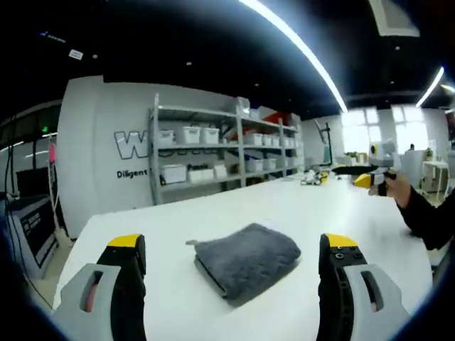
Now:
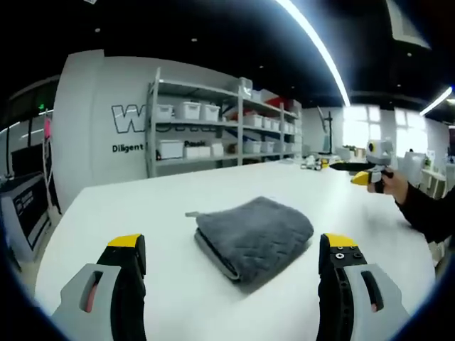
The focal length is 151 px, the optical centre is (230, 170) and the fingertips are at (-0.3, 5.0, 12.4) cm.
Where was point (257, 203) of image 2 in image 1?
[249, 230]
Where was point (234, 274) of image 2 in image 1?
[224, 292]
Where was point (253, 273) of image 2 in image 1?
[237, 291]
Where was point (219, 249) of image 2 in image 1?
[212, 272]
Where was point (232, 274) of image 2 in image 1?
[223, 292]
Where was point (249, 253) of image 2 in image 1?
[236, 275]
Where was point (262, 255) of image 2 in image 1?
[246, 276]
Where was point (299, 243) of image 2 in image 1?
[283, 264]
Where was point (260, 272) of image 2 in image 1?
[246, 290]
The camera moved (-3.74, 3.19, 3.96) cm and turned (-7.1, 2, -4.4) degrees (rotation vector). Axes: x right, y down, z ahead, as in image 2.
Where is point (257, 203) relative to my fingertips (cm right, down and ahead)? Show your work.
Same point in image 1: (249, 230)
Lens distortion: small
With the camera's turn undone = (249, 230) rotated by (7.1, -2, 4.4) degrees = (239, 210)
Disparity in x = 239 - 257 = -18 px
Pixels from centre = 239 - 230 = 9 px
Depth = (focal length · move right - pixels from centre · move ahead) / disparity = (151 · (-3.74) - 9 · 3.96) / (-18) = (-564.74 - 35.64) / (-18) = -600.38 / (-18) = 33.4 cm
Right of the camera ≈ 6.2 cm
Down from the camera ≈ 7.6 cm
From the fingertips = (right, down, depth) - fingertips = (6.2, 7.6, 33.4) - (-0.3, 5.0, 12.4) = (6.5, 2.6, 21.0) cm
Between the fingers? no
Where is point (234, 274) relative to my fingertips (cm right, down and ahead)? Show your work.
Same point in image 1: (224, 292)
Lens distortion: too large to triangulate
Depth ≈ 17.2 cm
Right of the camera ≈ 0.6 cm
Down from the camera ≈ 14.5 cm
From the fingertips = (right, down, depth) - fingertips = (0.6, 14.5, 17.2) - (-0.3, 5.0, 12.4) = (0.9, 9.5, 4.8) cm
Between the fingers? no
